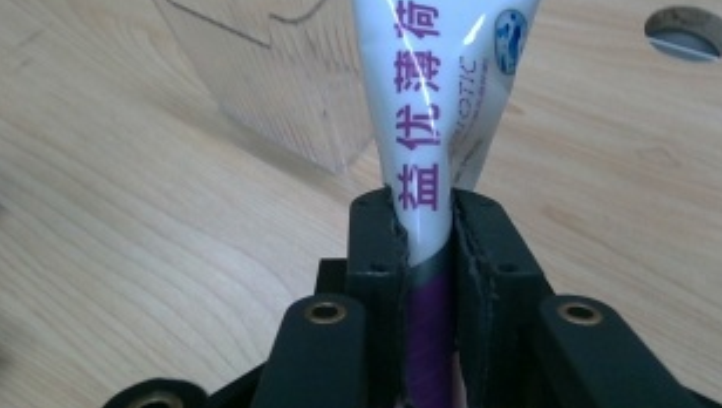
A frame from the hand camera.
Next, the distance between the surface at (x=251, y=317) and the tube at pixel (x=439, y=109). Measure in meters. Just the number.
0.182

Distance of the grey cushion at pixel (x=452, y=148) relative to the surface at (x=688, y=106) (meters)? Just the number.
No grey cushion in this image

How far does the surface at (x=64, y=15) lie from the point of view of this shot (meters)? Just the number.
0.387

